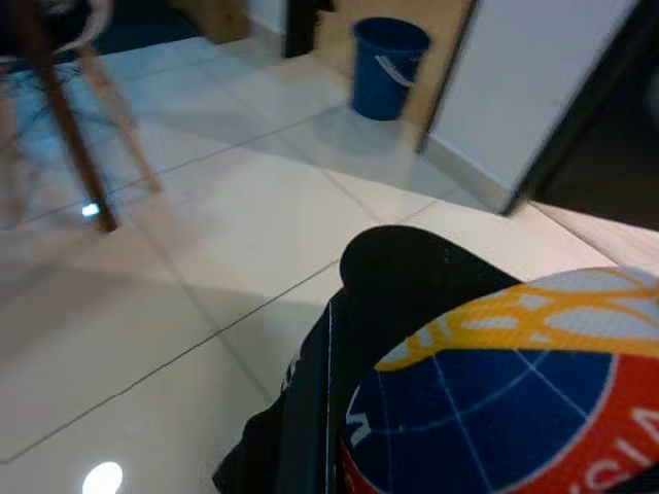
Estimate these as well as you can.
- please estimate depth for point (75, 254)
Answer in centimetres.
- I'd say 101.0 centimetres.
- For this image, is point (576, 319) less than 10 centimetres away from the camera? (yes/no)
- yes
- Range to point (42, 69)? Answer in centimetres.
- Looks like 75.9 centimetres.
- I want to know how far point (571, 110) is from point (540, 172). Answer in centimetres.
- That's roughly 18.9 centimetres.
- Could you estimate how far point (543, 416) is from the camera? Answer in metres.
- Approximately 0.050 metres.
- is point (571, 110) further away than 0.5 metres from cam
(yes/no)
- yes
